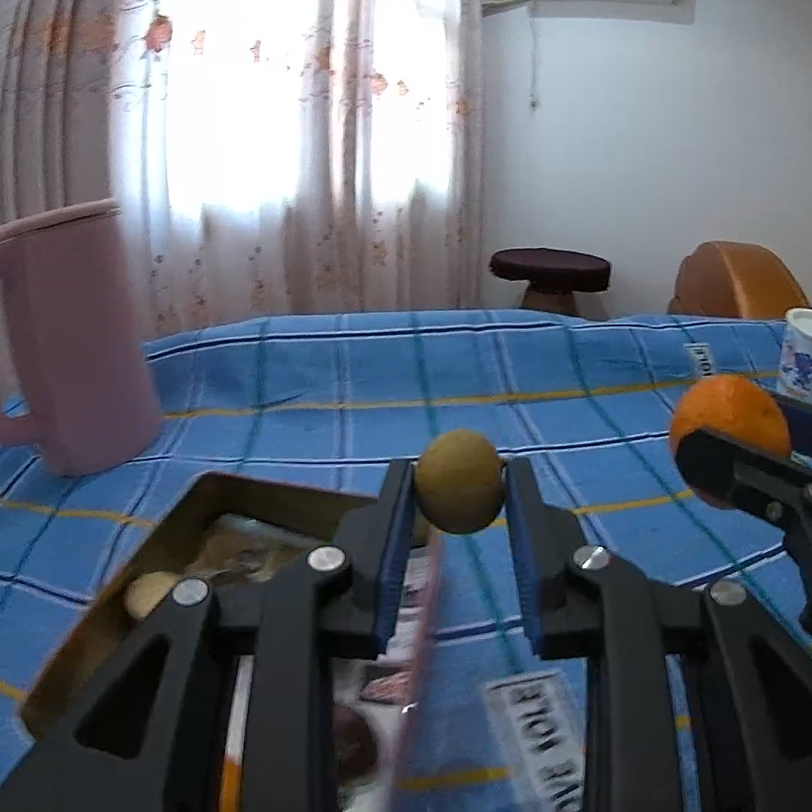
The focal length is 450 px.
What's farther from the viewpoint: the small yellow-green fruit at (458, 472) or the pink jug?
The pink jug

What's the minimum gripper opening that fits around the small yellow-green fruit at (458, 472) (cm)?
Approximately 2.2 centimetres

